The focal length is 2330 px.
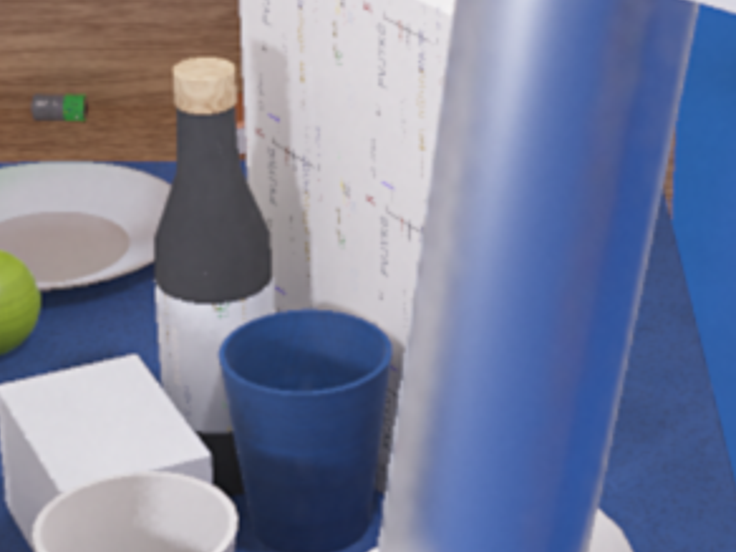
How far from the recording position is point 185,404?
3.978 ft

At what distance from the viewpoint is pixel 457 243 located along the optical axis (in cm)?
79.3

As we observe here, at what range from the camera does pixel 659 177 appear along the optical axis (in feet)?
2.594

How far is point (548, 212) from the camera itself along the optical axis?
77.0cm

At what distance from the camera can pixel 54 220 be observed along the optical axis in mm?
1520

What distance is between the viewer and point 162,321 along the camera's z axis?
1202 millimetres

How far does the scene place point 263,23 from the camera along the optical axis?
1.198 m
